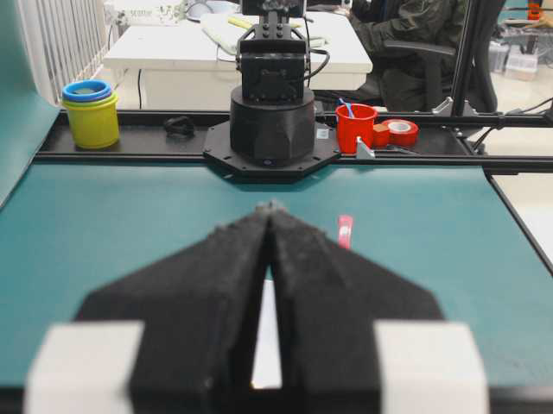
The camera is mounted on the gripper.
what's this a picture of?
a gripper's view over a mostly clear teal work table, with a black robot base and a few colourful containers along the far edge.
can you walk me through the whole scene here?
a wrist or gripper camera looks across a teal tabletop, with dark, blurry gripper fingers with pale pads reaching in from the bottom and a thin white item partly hidden between them. a small pinkish-red strip lies on the table, and a black robot base stands at the far edge with a yellow and blue container to its left and a red cup and red tape to its right. behind that there's a white desk, a radiator and someone in dark clothes by an office chair.
Which sits in front relative to the camera, pixel <117, 309> or pixel <46, 302>?
Pixel <117, 309>.
Quick one: depth of pixel <512, 144>?
40.3 in.
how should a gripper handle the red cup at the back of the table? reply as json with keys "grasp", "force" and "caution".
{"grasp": "close on opposite sides of the cup's body and keep it upright", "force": "gentle", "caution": "there's something sticking out of the top, so don't tip it, and avoid bumping the tape beside it"}
please estimate depth for the point at <344, 231>
26.2 in.
